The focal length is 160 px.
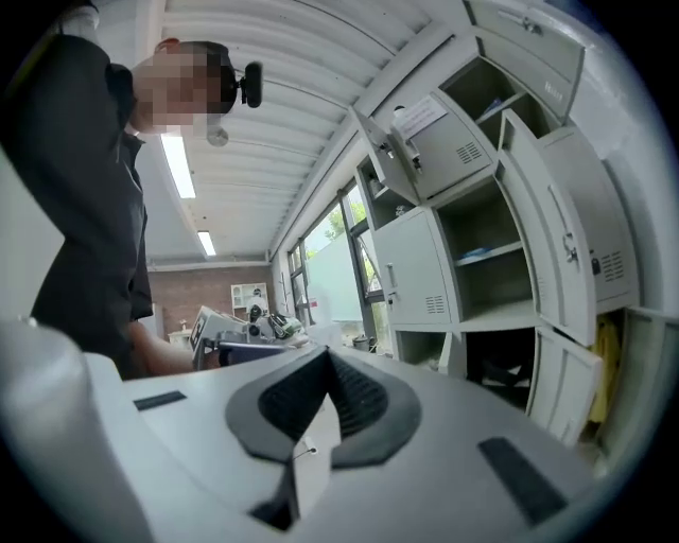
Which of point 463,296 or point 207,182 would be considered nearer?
point 463,296

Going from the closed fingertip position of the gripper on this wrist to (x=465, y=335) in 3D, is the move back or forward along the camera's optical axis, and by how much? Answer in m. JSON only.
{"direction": "forward", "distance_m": 0.348}

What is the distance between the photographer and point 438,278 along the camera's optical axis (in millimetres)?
523

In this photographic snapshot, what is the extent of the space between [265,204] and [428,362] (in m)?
2.99

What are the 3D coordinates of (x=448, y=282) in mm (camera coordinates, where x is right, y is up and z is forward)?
(403, -41, 494)

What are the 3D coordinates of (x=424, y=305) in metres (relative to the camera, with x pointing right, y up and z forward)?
(0.359, -0.137, 0.574)

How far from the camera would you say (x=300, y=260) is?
11.801 ft

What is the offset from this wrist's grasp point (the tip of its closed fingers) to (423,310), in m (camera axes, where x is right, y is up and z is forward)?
(0.364, -0.102, 0.470)

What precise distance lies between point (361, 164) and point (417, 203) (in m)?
0.49

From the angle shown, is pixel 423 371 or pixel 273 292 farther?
pixel 273 292

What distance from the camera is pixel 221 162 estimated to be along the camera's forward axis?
4.958 ft

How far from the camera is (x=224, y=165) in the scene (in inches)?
61.98

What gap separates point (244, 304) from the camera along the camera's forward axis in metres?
4.12

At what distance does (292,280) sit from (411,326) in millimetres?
3815

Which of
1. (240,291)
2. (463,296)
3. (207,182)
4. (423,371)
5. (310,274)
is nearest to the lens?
(423,371)

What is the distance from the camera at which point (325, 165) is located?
5.888 feet

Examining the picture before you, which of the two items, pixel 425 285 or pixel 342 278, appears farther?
pixel 342 278

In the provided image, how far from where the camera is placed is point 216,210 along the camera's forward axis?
91.70 inches

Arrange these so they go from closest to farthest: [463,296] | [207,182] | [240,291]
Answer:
[463,296] < [207,182] < [240,291]

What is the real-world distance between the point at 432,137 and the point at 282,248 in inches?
156.19

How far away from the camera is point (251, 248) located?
4251mm

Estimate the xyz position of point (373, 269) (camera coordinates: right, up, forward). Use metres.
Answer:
(0.489, 0.013, 1.900)

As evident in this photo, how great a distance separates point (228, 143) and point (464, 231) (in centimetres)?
228.9

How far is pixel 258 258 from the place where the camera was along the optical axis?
4.62 m

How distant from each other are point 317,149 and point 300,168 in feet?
1.24

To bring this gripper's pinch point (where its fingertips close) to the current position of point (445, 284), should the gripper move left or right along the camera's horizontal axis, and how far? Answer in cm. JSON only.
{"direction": "right", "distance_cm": 40.3}

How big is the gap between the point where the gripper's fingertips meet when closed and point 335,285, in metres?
2.38
